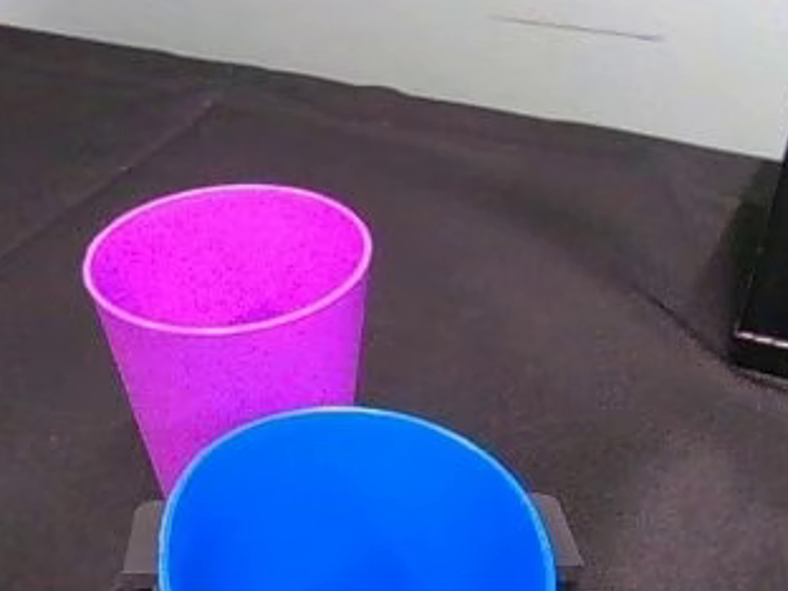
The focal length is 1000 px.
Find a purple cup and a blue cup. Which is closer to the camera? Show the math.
Purple cup: at (231, 289), depth ~ 25.6 cm
Blue cup: at (359, 561), depth ~ 19.1 cm
Comparison: 19.1 < 25.6
Closer: blue cup
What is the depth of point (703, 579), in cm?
23.9
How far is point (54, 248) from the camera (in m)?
0.386
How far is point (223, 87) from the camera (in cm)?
51.1
